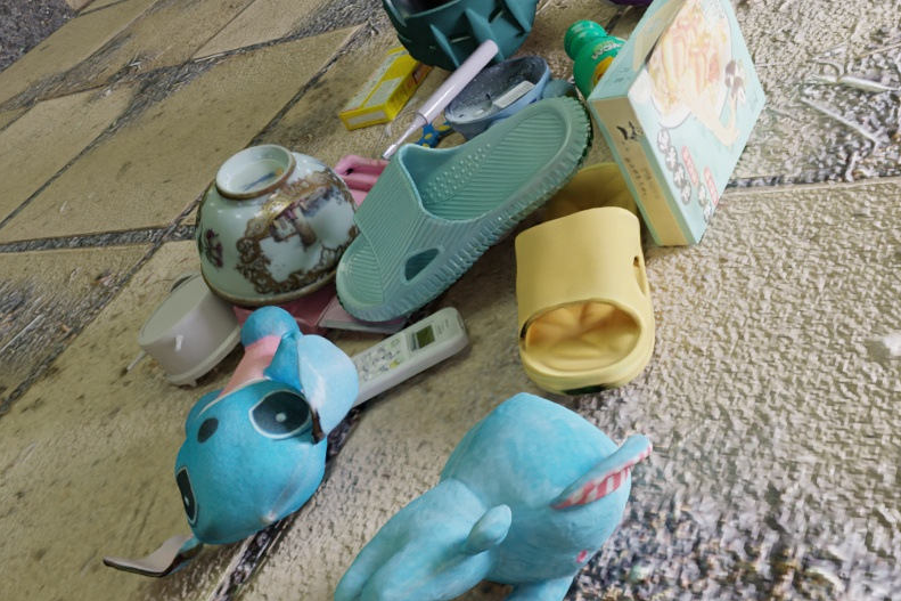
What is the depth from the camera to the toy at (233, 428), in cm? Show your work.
Edge pixels: (291, 315), (139, 574)
Physical size across the view ≈ 22.4 cm
Apparent size = √((291 − 139)² + (574 − 315)²) = 300 px
Focal length ≈ 1050 px
Depth = focal length × physical size / apparent size = 1050 × 22.4 / 300 = 78.4 cm
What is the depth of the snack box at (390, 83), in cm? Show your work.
Edge pixels: (408, 52), (346, 128)
Physical size across the view ≈ 12.4 cm
Apparent size = √((408 − 346)² + (128 − 52)²) = 98 px
Depth = focal length × physical size / apparent size = 1050 × 12.4 / 98 = 132.9 cm
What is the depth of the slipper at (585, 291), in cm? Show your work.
Edge pixels: (581, 168), (614, 388)
Physical size across the view ≈ 16.7 cm
Apparent size = √((614 − 581)² + (388 − 168)²) = 222 px
Depth = focal length × physical size / apparent size = 1050 × 16.7 / 222 = 79.0 cm
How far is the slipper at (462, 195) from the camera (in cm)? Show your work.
Edge pixels: (343, 308), (579, 101)
Physical size across the view ≈ 25.5 cm
Apparent size = √((579 − 343)² + (308 − 101)²) = 314 px
Depth = focal length × physical size / apparent size = 1050 × 25.5 / 314 = 85.3 cm
